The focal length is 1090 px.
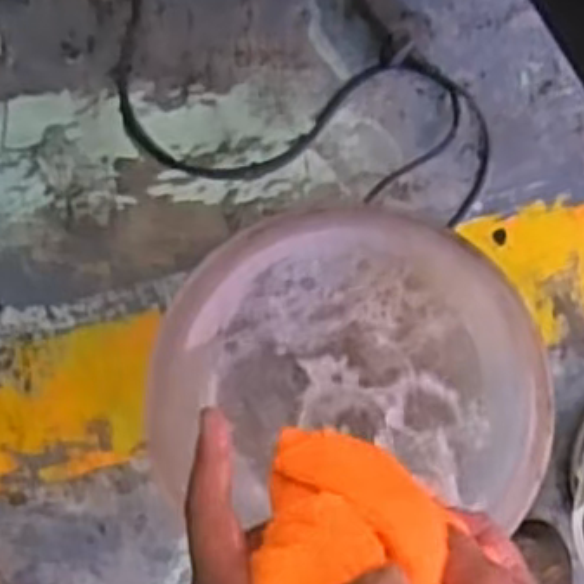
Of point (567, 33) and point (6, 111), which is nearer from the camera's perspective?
point (567, 33)

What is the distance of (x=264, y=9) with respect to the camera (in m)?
1.173

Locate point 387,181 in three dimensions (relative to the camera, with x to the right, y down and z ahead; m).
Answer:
(0.101, -0.115, 1.157)

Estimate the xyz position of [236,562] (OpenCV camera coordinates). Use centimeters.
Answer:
(-2.4, 11.5, 45.8)

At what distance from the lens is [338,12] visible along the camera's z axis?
3.811 feet

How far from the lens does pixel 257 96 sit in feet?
3.850

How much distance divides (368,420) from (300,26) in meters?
0.548

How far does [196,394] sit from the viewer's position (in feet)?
3.369

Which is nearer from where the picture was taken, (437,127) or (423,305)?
(423,305)

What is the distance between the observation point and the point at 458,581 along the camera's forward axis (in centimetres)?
48.1

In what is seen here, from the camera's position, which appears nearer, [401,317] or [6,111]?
[401,317]

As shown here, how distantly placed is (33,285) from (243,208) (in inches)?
9.19

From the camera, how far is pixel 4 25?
1184 millimetres

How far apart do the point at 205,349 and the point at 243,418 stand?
0.076 metres

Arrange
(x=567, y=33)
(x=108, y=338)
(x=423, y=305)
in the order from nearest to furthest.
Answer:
(x=567, y=33), (x=423, y=305), (x=108, y=338)

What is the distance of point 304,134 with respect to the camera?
3.825ft

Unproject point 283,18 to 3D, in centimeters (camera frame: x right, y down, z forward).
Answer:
(-0.7, -28.2, 117.1)

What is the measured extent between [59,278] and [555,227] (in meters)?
0.526

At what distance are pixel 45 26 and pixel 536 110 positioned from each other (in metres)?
0.518

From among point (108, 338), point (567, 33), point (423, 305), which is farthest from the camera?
point (108, 338)

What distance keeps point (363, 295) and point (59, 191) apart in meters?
0.348

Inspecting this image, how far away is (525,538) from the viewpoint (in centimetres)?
105.9

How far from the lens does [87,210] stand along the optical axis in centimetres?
117.6
